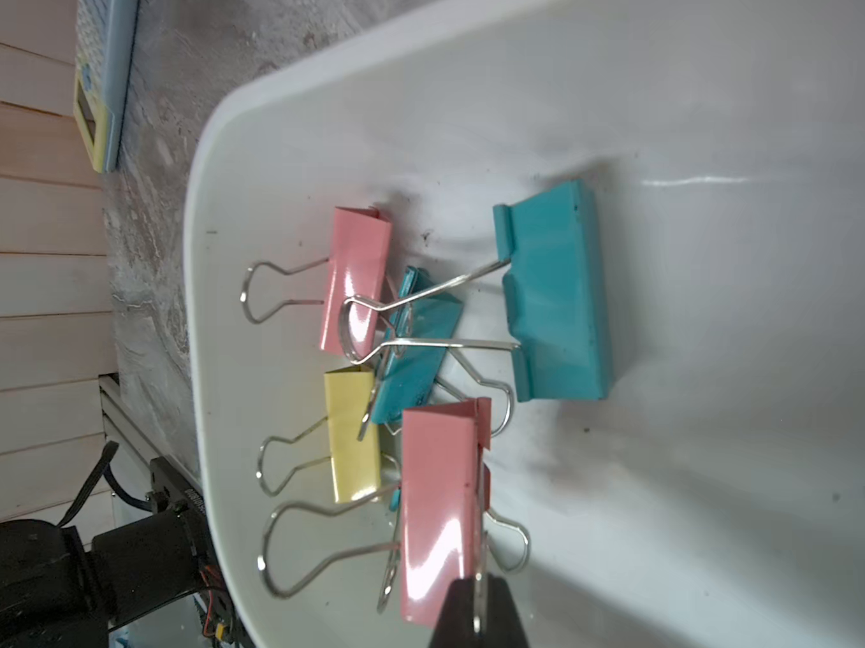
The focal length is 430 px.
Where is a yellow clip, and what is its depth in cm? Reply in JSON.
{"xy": [347, 383], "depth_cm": 16.4}
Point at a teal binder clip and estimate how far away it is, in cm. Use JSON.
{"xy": [546, 229], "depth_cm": 10.5}
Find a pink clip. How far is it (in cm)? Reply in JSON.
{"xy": [452, 548], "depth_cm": 9.5}
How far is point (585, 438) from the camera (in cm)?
13.0
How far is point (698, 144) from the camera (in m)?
0.095
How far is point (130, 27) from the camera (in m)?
0.309
